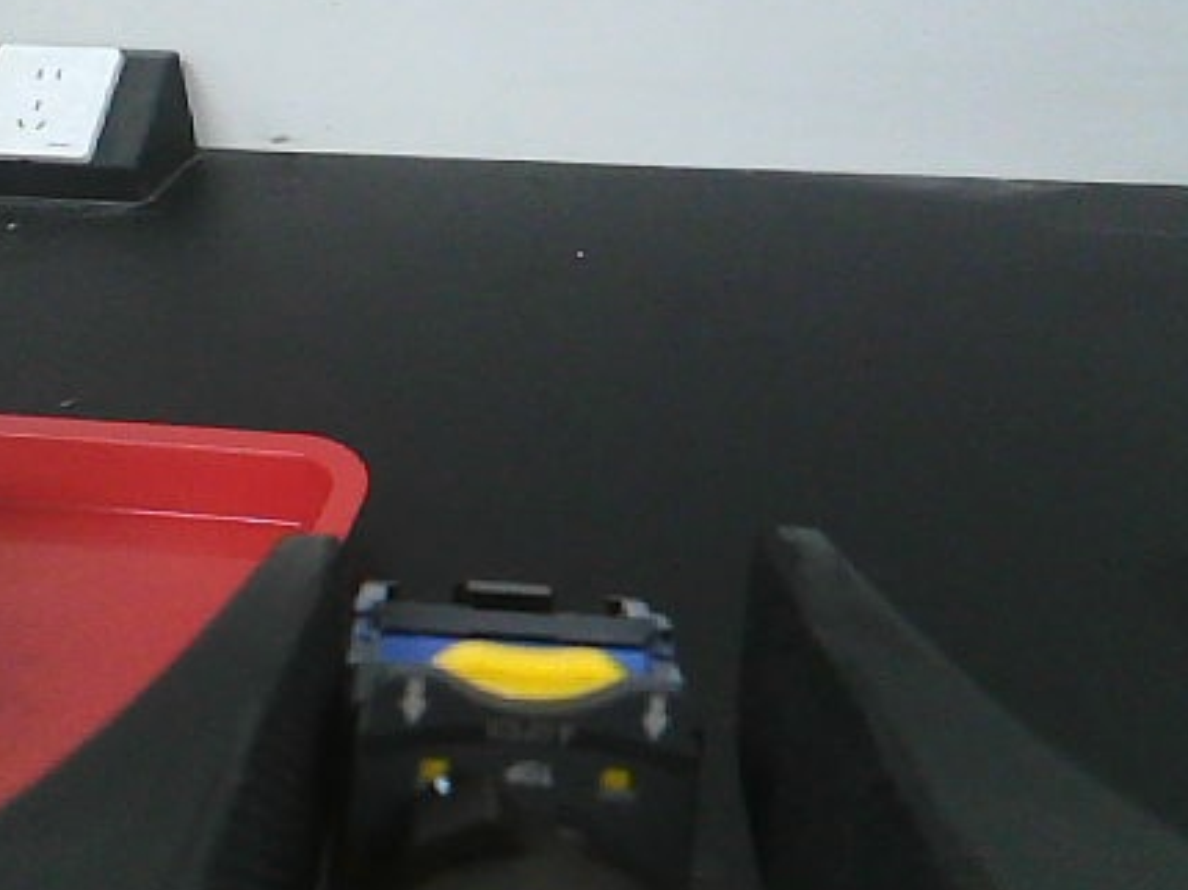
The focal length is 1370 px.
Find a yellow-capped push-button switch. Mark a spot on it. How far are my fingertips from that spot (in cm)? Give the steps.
Where the fingertips would meet: pixel (549, 634), depth: about 12.0 cm
Yellow-capped push-button switch: pixel (512, 670), depth: about 9.6 cm
Forward = object depth - fingertip depth = 9.6 - 12.0 = -2.4 cm
Right of the fingertips: about -0.3 cm
Down from the fingertips: about -0.4 cm
Straight-line distance = sqrt(forward^2 + right^2 + down^2) = sqrt((-2.4)^2 + (-0.3)^2 + (-0.4)^2) = 2.5 cm
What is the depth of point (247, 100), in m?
0.902
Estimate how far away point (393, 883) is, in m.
0.067
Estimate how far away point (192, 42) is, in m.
0.887
